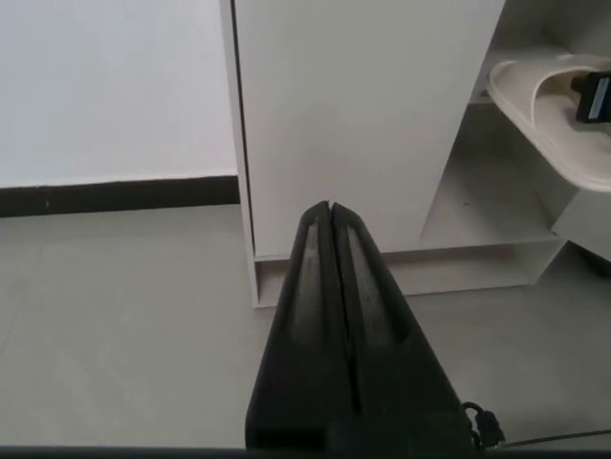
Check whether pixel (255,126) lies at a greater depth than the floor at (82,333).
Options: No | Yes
No
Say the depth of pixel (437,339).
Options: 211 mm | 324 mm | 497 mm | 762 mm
762 mm
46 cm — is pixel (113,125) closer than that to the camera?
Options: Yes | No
No
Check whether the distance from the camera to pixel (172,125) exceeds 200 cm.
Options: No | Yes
No
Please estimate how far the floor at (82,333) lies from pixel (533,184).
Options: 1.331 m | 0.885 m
0.885 m
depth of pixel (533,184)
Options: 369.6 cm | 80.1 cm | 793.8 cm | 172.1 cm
80.1 cm
